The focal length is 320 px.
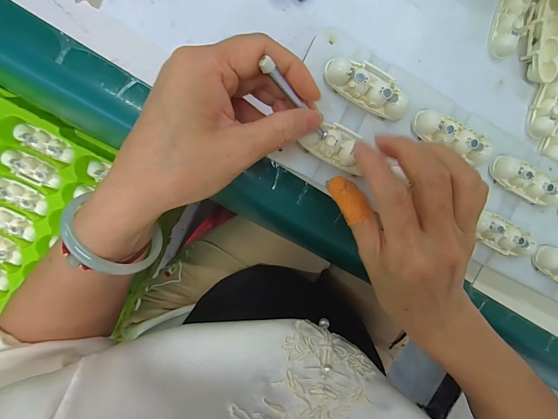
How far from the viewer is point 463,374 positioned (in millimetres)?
235

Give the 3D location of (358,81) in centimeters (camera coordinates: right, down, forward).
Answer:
(5.4, -8.5, 20.9)

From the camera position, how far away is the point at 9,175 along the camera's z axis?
34.7 centimetres

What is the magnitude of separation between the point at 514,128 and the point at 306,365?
0.26m

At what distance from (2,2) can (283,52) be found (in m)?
0.19

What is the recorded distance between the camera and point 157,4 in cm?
22.4

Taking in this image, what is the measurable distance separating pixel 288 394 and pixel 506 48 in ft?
1.04

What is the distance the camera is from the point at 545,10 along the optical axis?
0.750 feet

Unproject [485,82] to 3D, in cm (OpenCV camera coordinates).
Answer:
(17.0, -10.4, 24.9)

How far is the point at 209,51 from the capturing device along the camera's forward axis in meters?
0.15

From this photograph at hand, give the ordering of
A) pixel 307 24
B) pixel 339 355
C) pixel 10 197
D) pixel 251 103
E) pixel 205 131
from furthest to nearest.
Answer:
pixel 10 197 > pixel 339 355 > pixel 307 24 > pixel 251 103 > pixel 205 131

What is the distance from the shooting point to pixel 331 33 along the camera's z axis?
21.7cm

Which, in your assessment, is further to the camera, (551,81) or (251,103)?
(551,81)

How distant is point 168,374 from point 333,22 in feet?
0.90

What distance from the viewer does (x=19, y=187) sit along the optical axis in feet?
1.15

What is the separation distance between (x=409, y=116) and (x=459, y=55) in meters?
0.07

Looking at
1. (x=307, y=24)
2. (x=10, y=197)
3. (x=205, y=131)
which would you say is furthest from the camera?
(x=10, y=197)

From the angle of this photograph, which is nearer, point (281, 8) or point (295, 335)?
point (281, 8)

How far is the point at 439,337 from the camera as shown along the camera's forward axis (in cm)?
21.2

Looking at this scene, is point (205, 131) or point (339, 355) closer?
point (205, 131)

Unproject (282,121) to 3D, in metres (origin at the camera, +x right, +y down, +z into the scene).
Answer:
(0.002, -0.048, 0.174)

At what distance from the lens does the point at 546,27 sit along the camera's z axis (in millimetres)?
230

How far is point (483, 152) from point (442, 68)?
0.08 metres
